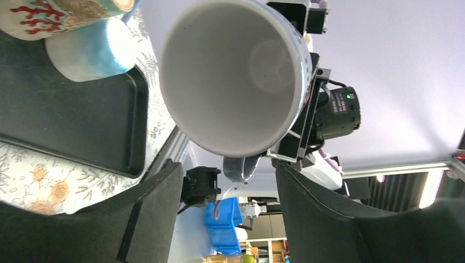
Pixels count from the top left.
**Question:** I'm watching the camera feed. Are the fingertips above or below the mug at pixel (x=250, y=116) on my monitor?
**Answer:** below

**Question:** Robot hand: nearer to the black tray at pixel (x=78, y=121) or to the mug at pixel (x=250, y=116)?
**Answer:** mug

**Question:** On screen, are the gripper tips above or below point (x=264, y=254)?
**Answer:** above

